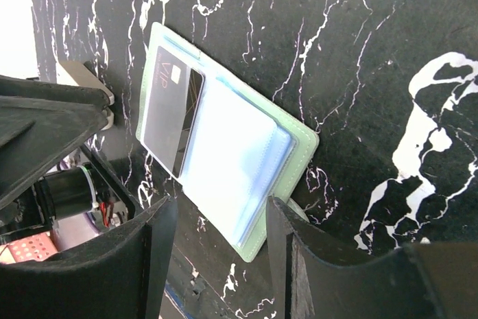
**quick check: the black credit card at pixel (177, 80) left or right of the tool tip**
Left

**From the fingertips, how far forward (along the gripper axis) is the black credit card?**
10.5 cm

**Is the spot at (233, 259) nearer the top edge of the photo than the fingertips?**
No

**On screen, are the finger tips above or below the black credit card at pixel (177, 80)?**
Below

